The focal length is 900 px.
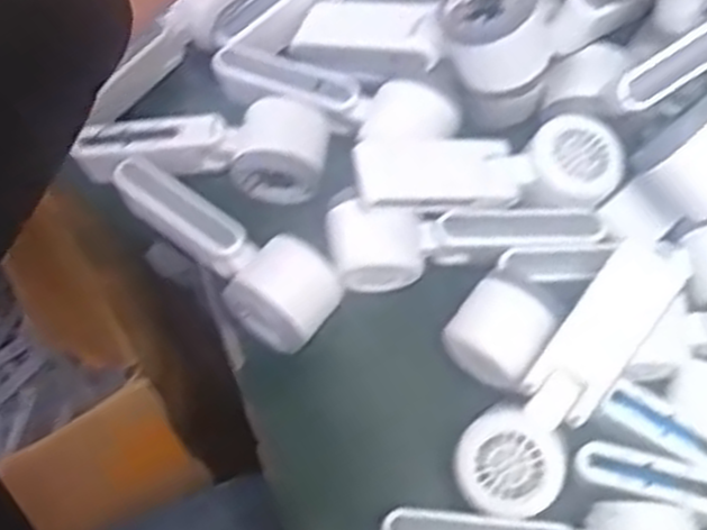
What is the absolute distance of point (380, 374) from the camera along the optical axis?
57.1cm

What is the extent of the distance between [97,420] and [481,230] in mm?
386

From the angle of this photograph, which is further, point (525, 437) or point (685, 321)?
point (685, 321)

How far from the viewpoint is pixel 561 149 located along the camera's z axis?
56.1 cm

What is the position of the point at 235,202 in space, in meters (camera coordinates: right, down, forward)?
(-0.082, -0.043, 0.626)

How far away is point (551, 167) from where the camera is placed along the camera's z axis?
1.848ft

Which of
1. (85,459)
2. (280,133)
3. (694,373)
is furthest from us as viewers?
(85,459)

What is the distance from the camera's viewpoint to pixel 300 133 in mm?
603

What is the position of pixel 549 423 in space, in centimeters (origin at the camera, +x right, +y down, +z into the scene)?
(10.7, 8.8, 50.4)

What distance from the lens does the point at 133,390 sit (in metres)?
0.76

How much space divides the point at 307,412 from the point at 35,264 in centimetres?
37.0

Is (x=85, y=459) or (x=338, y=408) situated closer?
(x=338, y=408)

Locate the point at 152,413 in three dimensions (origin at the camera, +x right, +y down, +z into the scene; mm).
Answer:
(-172, 127, 763)

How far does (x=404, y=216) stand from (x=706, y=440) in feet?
0.70

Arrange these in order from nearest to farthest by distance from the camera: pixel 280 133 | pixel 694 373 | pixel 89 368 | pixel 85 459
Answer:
pixel 694 373 → pixel 280 133 → pixel 85 459 → pixel 89 368

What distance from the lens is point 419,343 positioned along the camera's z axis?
56.7 centimetres

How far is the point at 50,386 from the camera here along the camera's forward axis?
2.877 feet

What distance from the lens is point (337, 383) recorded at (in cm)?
57.4

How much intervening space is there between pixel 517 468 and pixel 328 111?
0.26 meters

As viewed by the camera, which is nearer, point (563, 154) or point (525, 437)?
point (525, 437)

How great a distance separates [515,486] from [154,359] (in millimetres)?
468

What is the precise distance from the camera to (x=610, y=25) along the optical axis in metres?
0.56

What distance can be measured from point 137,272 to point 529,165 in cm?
43.7
